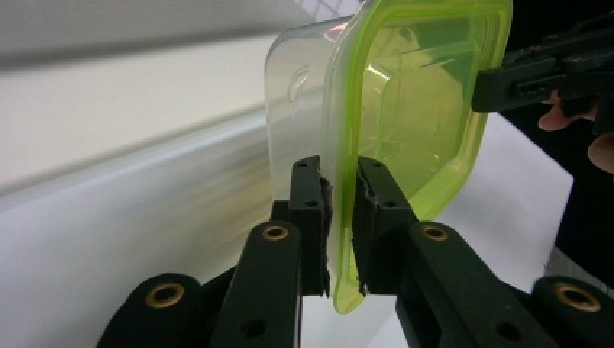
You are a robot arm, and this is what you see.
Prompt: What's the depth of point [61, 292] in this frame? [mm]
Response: Around 143mm

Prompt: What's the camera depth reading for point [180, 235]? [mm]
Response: Around 178mm

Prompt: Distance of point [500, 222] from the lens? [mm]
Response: Around 297mm

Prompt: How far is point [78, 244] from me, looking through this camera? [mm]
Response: Around 156mm

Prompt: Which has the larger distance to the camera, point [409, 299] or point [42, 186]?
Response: Point [42, 186]

